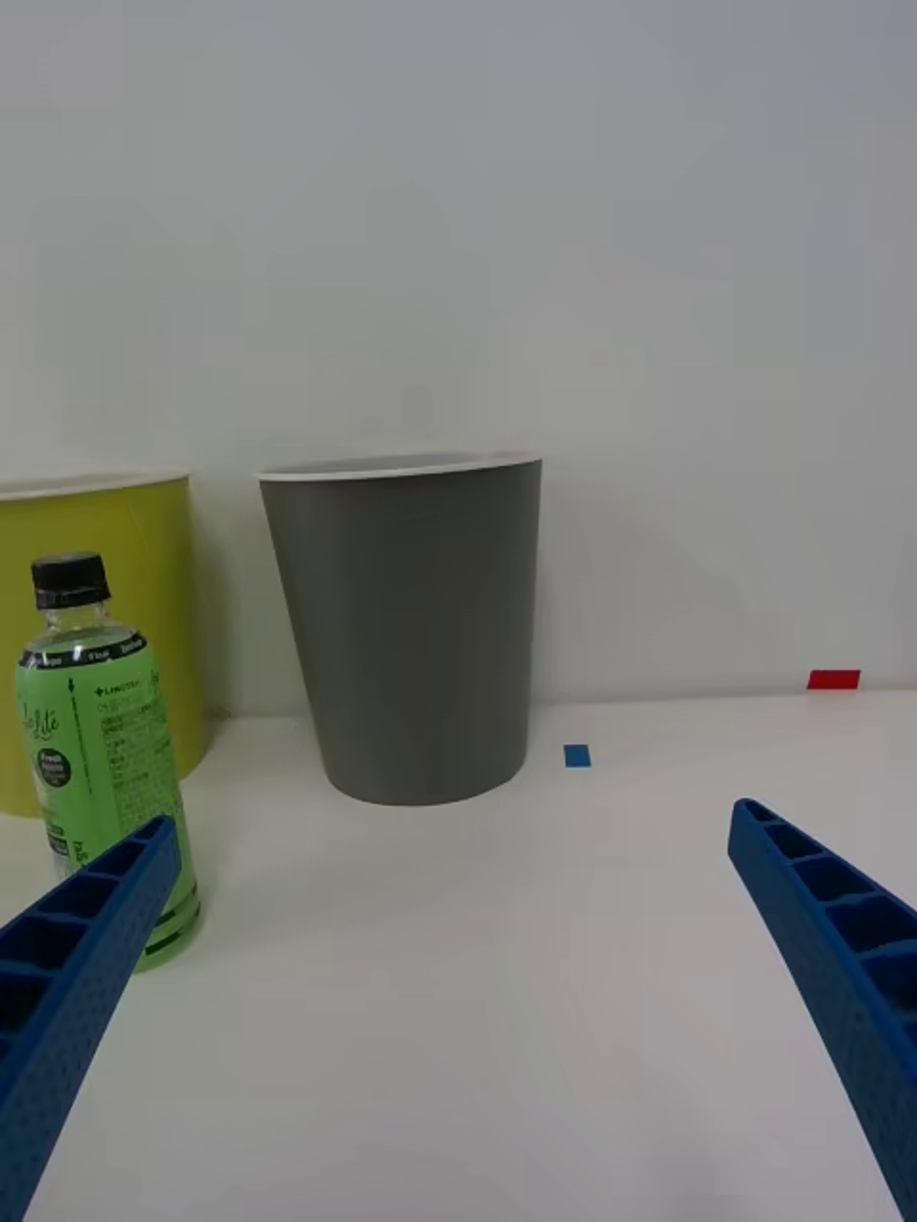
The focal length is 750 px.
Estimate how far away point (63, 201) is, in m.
0.56
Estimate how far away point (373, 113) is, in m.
0.54
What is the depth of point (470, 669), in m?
0.49
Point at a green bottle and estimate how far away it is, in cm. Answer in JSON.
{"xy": [90, 707], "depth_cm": 33.3}
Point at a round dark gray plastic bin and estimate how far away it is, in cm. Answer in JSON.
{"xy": [411, 617], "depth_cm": 46.5}
